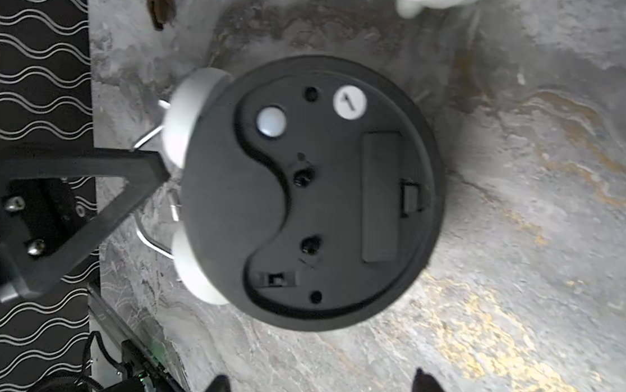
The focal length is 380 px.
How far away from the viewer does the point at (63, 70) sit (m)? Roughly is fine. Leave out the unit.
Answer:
0.66
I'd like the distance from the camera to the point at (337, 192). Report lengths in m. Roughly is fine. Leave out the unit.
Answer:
0.16
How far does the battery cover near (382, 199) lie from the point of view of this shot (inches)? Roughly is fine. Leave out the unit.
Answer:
6
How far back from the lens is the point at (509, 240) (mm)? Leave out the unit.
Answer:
179
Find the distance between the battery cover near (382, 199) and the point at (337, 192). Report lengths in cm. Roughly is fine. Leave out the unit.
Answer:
2
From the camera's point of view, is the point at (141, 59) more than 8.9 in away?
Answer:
Yep
